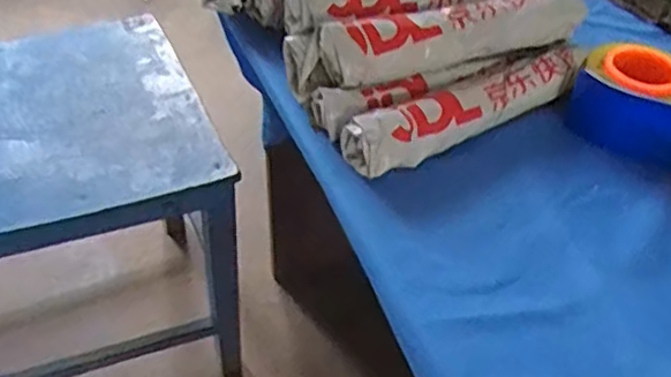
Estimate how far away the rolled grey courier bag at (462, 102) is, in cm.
63.0
